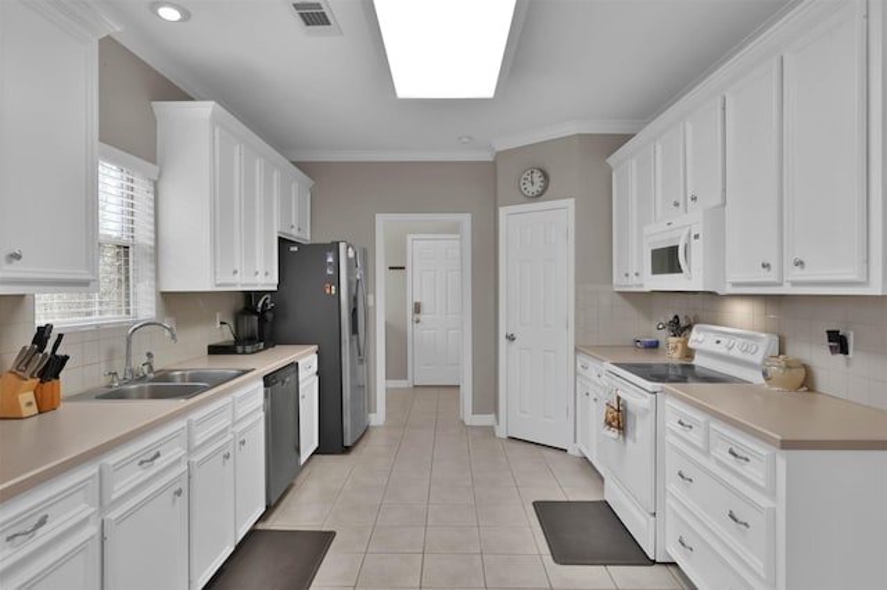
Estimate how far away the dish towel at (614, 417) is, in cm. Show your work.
Endpoints: (615, 391), (615, 438)
Physical span ≈ 26.9 cm
Apparent span = 438 - 391 = 47 px
Focal length ≈ 480 px
Distance from the camera = focal length × physical span / apparent span = 480 × 26.9 / 47 = 274.7 cm
